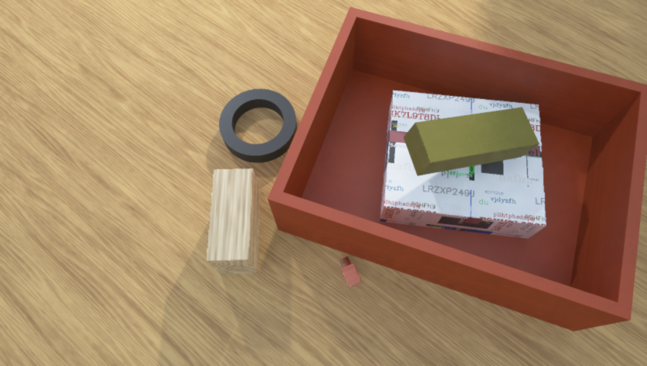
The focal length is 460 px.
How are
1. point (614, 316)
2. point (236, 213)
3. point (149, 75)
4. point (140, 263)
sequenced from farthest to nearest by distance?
point (149, 75) > point (140, 263) > point (236, 213) > point (614, 316)

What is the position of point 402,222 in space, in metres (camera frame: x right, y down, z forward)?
(0.107, 0.053, 0.630)

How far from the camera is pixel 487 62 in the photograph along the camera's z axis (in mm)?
624

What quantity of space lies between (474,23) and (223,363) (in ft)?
2.133

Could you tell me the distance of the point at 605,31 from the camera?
2.509 feet

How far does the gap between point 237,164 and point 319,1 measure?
1.084 ft

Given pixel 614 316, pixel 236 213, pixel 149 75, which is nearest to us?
pixel 614 316

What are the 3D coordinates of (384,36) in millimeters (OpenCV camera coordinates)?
(85, -204, 648)

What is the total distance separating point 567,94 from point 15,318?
2.572 feet

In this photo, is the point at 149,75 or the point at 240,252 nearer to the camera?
the point at 240,252

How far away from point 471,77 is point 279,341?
446 mm

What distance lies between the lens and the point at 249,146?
0.665 m

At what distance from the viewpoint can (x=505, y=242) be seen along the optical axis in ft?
2.053

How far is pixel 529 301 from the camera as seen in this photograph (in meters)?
0.535

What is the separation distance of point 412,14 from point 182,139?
432 mm

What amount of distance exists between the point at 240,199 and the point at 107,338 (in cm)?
24.6

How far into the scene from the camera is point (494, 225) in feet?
1.955

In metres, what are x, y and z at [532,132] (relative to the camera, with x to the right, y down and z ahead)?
(0.261, -0.063, 0.580)

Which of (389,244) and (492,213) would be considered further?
(492,213)

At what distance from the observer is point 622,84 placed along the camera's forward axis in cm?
58.3

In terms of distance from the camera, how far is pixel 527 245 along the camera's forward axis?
0.623 metres

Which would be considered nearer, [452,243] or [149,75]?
[452,243]

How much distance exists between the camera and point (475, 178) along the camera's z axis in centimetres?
60.0
